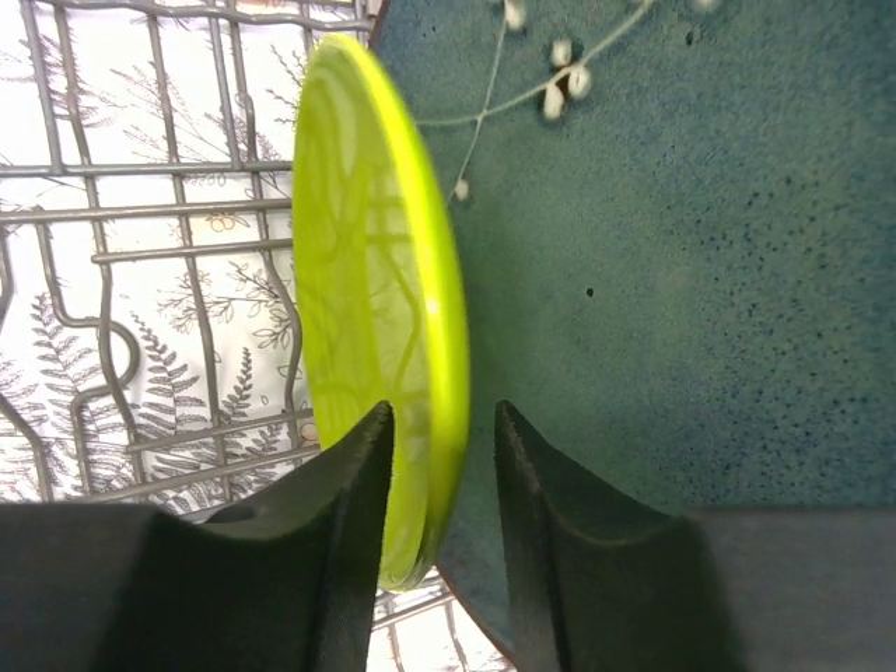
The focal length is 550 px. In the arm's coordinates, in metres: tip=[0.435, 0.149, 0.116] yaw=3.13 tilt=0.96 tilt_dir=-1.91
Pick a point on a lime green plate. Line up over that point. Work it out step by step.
Lime green plate: pixel (378, 273)
Where the gripper would land: (351, 389)
Error right in the image ≈ -0.007 m (measured parallel to the ground, though from here the point appears right of the landing spot)
Error up in the image ≈ 0.042 m
Image right, in the arm's axes = (cos(yaw), sin(yaw)) = (cos(3.13), sin(3.13)) = (-1.000, 0.012)
Image up, in the arm's axes = (-sin(yaw), cos(yaw)) = (-0.012, -1.000)
Move = error right · image right + error up · image up = -0.007 · (-1.000, 0.012) + 0.042 · (-0.012, -1.000) = (0.006, -0.042) m
Goal = tip + move = (0.435, 0.149) + (0.006, -0.042) = (0.441, 0.107) m
Distance to move = √(0.006² + (-0.042)²) = 0.042 m
Lined up before the move (within 0.02 m)? 0.042 ≥ 0.02, so no
